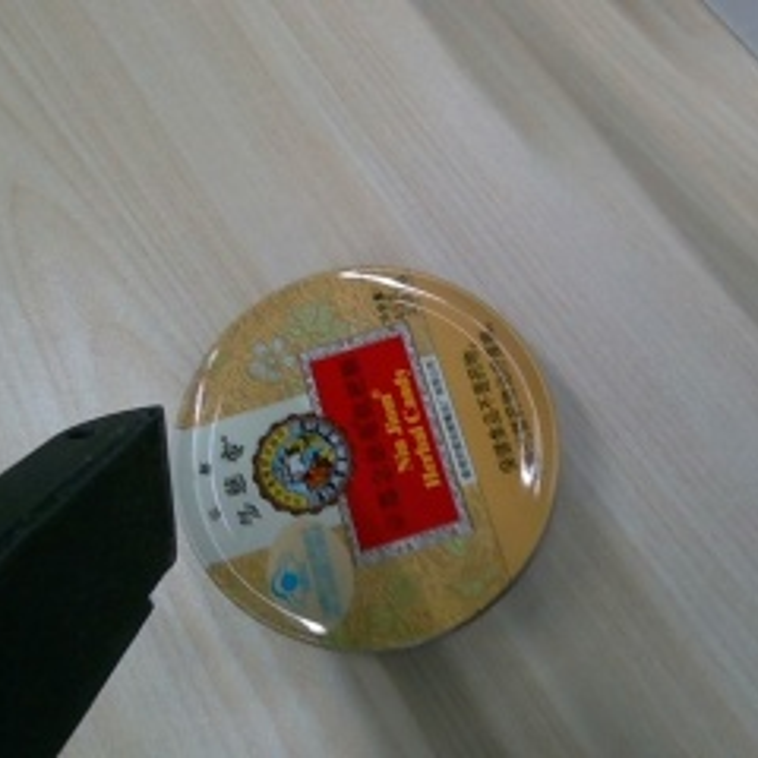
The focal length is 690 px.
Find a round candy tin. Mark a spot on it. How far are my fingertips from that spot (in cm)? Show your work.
Where the fingertips would meet: at (488, 431), depth ≈ 11.2 cm
Round candy tin: at (367, 453), depth ≈ 12.0 cm
Forward = object depth − fingertip depth = 12.0 − 11.2 = 0.8 cm
Right of the fingertips ≈ -2.0 cm
Down from the fingertips ≈ 0.4 cm
Distance = √(forward² + right² + down²) = √(0.8² + (-2.0)² + 0.4²) = 2.2 cm
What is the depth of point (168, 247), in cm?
15.8
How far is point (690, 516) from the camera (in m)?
0.14
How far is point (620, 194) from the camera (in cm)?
15.9
